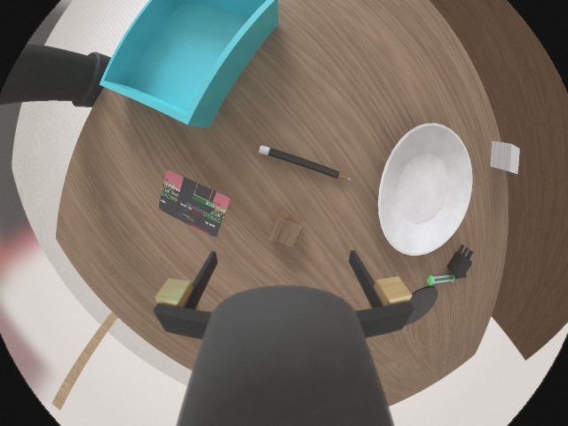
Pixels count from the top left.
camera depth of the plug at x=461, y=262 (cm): 21.0
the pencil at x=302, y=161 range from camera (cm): 18.3
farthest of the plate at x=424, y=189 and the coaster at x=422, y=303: coaster
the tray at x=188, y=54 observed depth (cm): 14.2
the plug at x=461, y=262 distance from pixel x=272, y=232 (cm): 30.6
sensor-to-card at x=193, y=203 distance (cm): 20.4
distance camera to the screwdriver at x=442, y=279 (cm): 23.3
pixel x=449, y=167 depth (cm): 18.1
